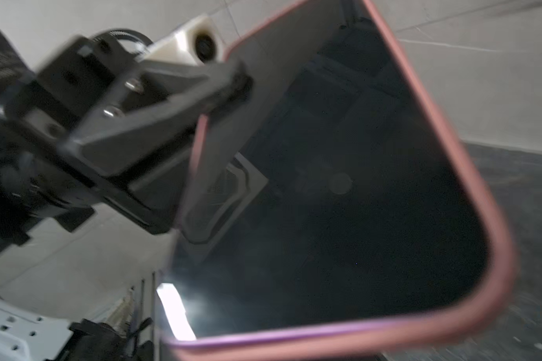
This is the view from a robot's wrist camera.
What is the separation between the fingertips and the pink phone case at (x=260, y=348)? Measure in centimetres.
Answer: about 5 centimetres
